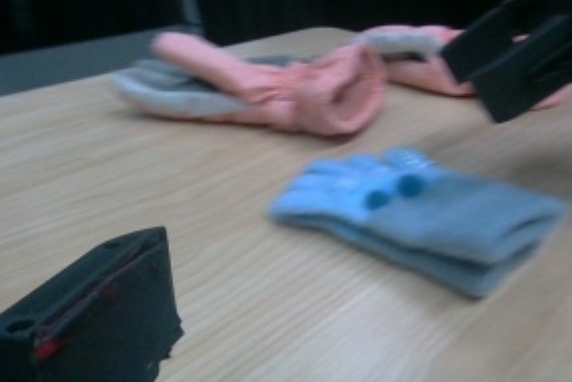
Which has less clearance from the photo's top edge, the light blue fleece glove @ (449, 223) or the pink glove @ (318, 96)?
the pink glove

Which of the pink glove @ (318, 96) or the light blue fleece glove @ (449, 223) would a right-to-left scan of the image pass over first?
the light blue fleece glove

Which way in the image should the light blue fleece glove @ (449, 223) be dragged so it ends up nearer the pink glove @ (318, 96), right or left?
left

Does the pink glove @ (318, 96) fail to be nearer the camera than the light blue fleece glove @ (449, 223)?
yes

